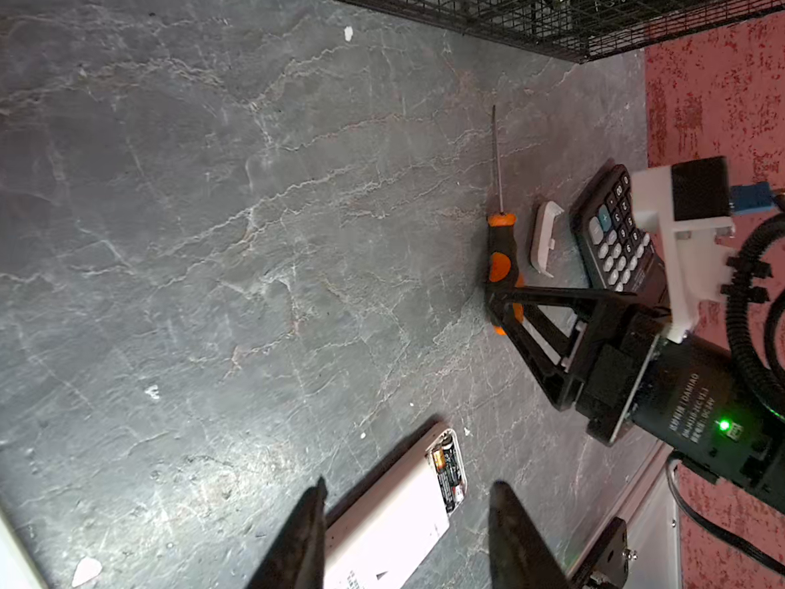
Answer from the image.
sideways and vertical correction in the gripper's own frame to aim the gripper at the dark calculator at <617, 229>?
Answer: Go 8.4 inches to the right and 3.6 inches down.
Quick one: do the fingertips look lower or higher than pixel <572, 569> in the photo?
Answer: The fingertips are higher in the photo.
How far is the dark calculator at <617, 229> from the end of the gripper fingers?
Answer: 16.3 inches, roughly.
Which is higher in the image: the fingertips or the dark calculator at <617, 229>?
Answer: The dark calculator at <617, 229> is higher in the image.
